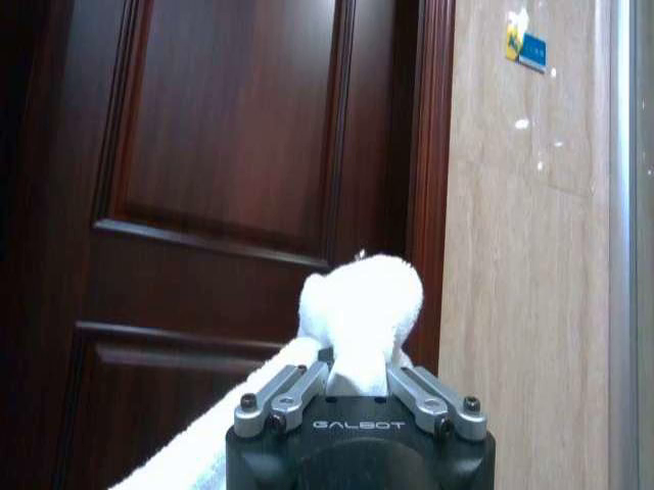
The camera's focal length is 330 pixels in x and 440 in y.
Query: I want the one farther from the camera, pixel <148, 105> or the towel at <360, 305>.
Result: pixel <148, 105>
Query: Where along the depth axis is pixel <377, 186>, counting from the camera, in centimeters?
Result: 75.0
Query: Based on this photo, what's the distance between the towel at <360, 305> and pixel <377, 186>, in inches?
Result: 22.5
